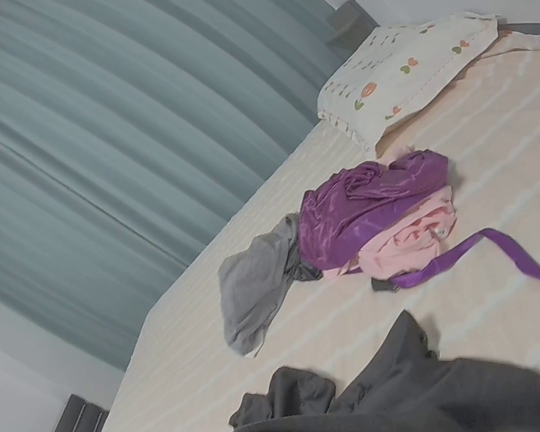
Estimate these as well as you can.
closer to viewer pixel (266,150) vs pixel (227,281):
pixel (227,281)
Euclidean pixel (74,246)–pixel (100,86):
1.1 metres
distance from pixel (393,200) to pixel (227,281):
0.4 metres
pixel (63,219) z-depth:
1.7 metres
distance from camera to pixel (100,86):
1.4 metres
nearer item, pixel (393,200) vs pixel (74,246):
pixel (393,200)
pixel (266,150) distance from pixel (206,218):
0.5 metres
